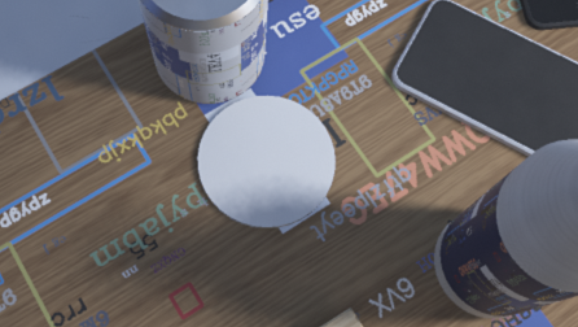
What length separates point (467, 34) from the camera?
1.617 feet

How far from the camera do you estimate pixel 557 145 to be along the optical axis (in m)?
0.325

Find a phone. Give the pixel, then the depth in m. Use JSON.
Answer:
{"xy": [512, 83], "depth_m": 0.484}

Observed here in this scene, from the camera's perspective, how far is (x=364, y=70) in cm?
48.9

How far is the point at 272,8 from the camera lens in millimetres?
500

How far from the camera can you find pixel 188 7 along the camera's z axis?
37.3 centimetres

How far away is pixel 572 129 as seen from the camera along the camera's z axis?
47.6cm

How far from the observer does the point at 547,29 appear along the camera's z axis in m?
0.504

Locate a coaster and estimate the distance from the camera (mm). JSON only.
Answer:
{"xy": [266, 161], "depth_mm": 462}
